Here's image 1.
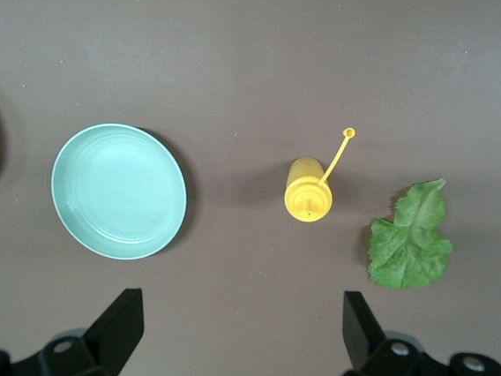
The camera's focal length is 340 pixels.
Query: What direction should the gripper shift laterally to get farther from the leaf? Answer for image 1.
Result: left
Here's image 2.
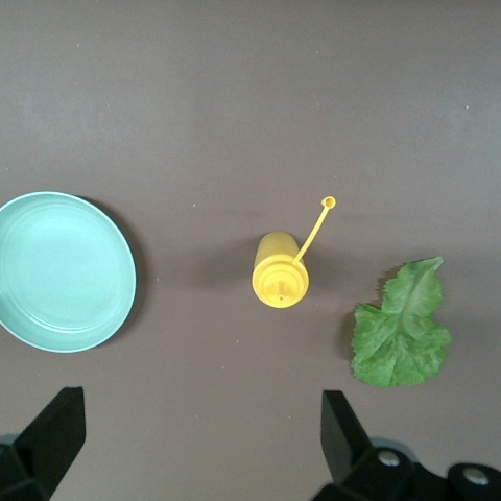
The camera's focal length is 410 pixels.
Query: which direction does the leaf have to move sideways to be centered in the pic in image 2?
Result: left
